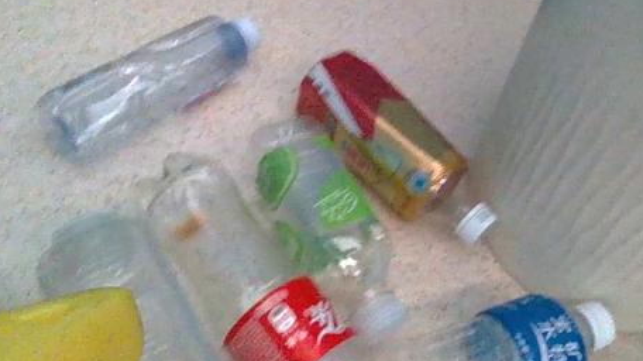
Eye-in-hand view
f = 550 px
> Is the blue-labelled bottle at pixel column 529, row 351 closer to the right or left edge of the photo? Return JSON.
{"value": "right"}
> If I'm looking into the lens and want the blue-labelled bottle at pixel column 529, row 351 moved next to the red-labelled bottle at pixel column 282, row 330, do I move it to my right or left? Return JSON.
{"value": "right"}
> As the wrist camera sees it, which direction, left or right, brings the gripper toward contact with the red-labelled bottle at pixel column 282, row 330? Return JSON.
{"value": "left"}
